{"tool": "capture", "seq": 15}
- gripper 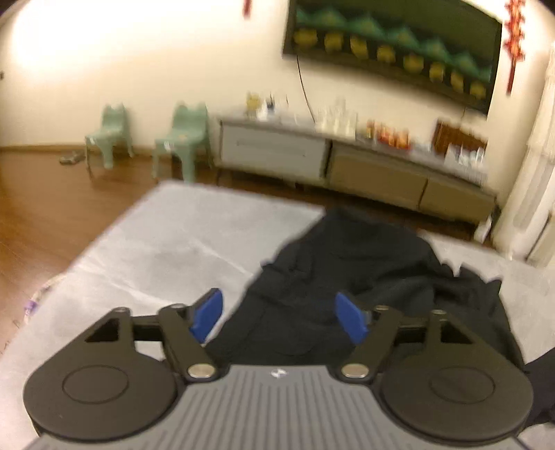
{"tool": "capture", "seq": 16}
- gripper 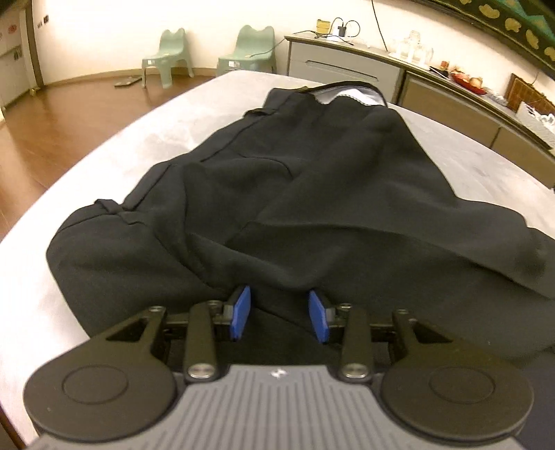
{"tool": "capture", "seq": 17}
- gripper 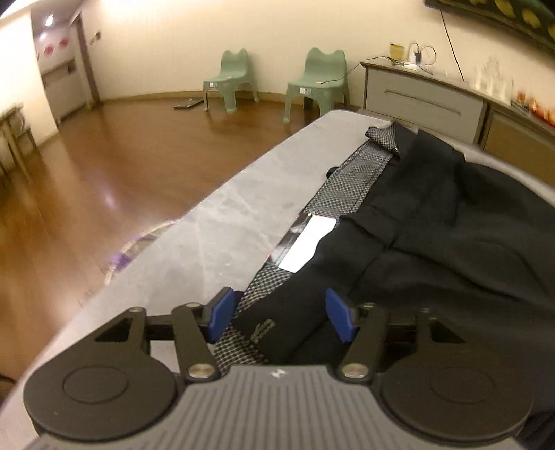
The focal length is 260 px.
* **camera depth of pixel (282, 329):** 0.15 metres
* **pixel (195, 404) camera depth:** 0.05 metres
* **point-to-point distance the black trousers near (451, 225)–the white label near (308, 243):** 0.13 metres
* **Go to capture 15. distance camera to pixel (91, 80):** 1.54 metres
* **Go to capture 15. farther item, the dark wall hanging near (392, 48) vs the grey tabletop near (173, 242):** the dark wall hanging
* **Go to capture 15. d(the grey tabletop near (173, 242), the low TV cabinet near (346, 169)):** 1.13 metres
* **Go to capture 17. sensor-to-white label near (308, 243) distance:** 0.20 metres
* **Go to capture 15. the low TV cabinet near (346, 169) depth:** 1.32 metres
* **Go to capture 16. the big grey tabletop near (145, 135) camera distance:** 0.31 metres
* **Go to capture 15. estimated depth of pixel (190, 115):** 1.58 metres
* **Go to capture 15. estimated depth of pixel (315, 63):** 1.36 metres
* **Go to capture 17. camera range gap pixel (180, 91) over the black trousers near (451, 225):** 2.03 metres
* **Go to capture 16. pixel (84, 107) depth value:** 1.62 metres
